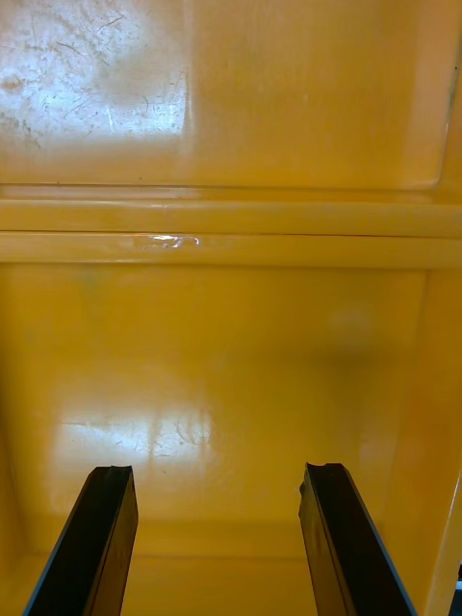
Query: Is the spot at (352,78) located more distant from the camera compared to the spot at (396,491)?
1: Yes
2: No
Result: 2
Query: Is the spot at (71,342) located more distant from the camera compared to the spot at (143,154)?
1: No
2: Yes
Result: 2
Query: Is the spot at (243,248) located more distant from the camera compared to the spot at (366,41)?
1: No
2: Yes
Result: 1
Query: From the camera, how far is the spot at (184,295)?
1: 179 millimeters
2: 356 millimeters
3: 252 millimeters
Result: 3
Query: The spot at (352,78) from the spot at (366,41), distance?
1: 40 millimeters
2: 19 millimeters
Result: 2
